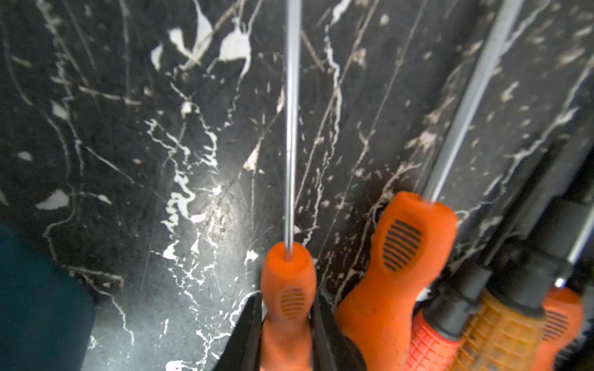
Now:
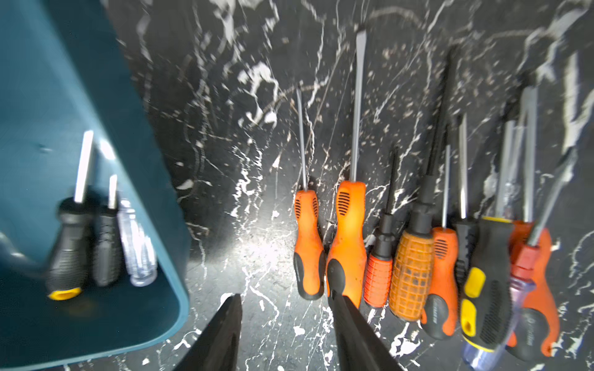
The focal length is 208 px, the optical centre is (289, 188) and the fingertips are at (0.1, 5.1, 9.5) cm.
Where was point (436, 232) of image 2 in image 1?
[549, 298]
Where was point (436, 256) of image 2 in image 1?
[542, 337]
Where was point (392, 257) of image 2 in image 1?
[461, 335]
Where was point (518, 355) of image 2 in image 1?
out of view
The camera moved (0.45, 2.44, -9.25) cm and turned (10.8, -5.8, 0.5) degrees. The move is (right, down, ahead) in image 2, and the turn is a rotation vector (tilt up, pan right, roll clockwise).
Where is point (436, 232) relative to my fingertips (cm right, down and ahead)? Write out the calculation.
Match in image 1: (549, 298)
Lens distortion: small
Corrected for the turn = (549, 298) rotated by (-10.8, 5.8, -0.5) degrees = (660, 377)
Shift in x = 660 − 436 = 224 px
Pixels from centre = 660 − 289 = 371 px
Depth = (focal length × move right − pixels from centre × move ahead) / shift = (208 × 0.45 − 371 × (-9.25)) / 224 = (93.6 − (-3431.75)) / 224 = 3525.35 / 224 = 15.7 cm
Right of the camera ≈ 11.2 cm
Down from the camera ≈ 3.1 cm
From the fingertips = (right, down, depth) − fingertips = (11.2, 3.1, 15.7) − (0.1, 5.1, 9.5) = (11.1, -2.0, 6.2) cm
Between the fingers? no
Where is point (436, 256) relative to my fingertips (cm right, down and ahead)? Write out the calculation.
Match in image 1: (542, 337)
Lens distortion: small
Corrected for the turn = (542, 337) rotated by (-10.8, 5.8, -0.5) degrees = (667, 438)
Shift in x = 667 − 436 = 231 px
Pixels from centre = 667 − 289 = 378 px
Depth = (focal length × move right − pixels from centre × move ahead) / shift = (208 × 0.45 − 378 × (-9.25)) / 231 = (93.6 − (-3496.5)) / 231 = 3590.1 / 231 = 15.5 cm
Right of the camera ≈ 11.0 cm
Down from the camera ≈ 4.7 cm
From the fingertips = (right, down, depth) − fingertips = (11.0, 4.7, 15.5) − (0.1, 5.1, 9.5) = (10.9, -0.4, 6.0) cm
Between the fingers? no
